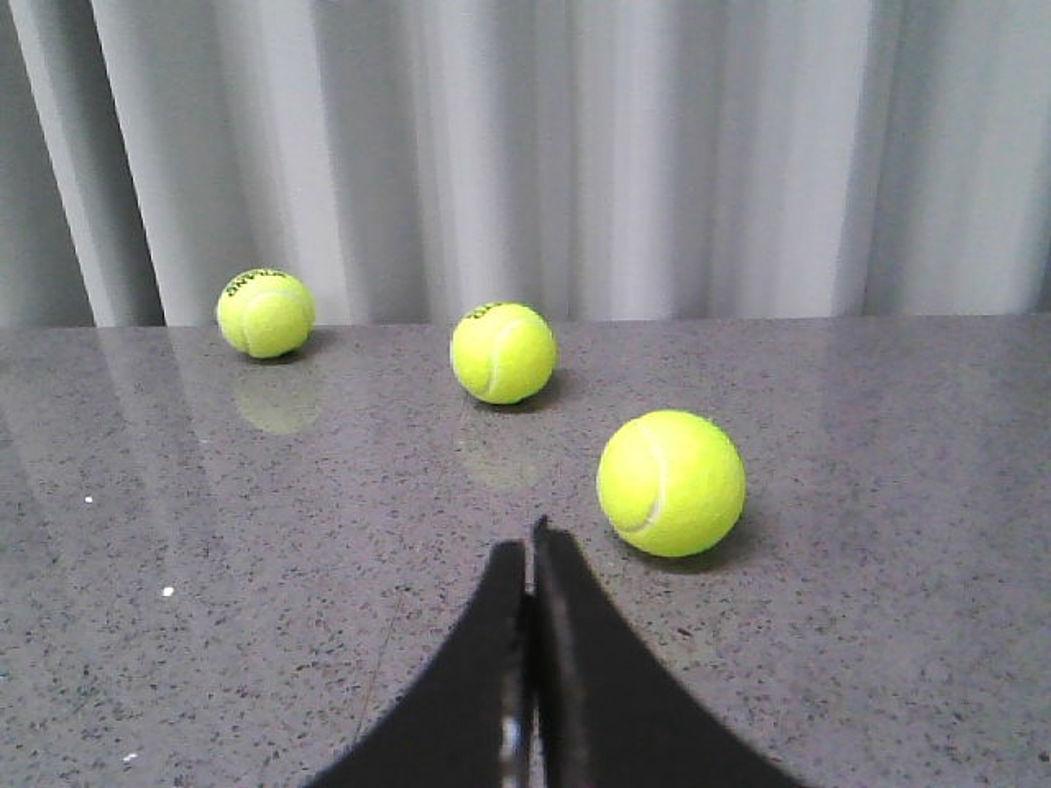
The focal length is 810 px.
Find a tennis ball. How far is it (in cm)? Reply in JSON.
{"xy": [672, 480], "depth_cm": 35.1}
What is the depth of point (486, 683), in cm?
7.7
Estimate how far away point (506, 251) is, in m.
0.67
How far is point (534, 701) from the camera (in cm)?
9.0
